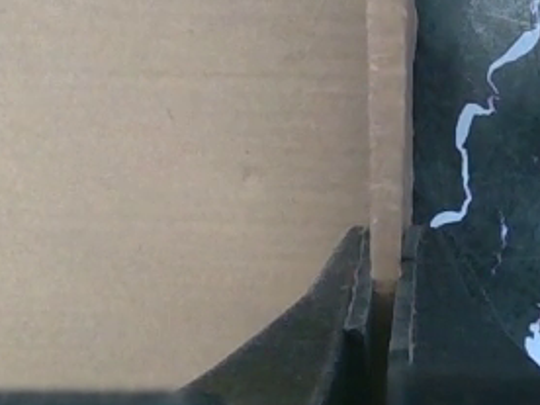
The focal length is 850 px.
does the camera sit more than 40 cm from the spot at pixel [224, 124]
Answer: no
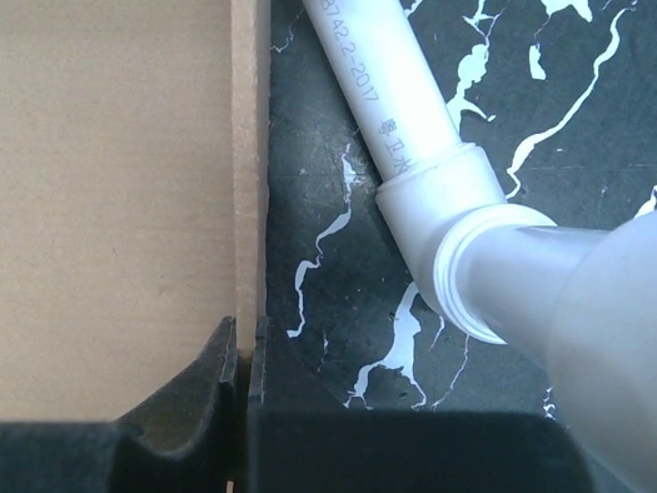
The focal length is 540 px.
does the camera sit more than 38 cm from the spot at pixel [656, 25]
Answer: no
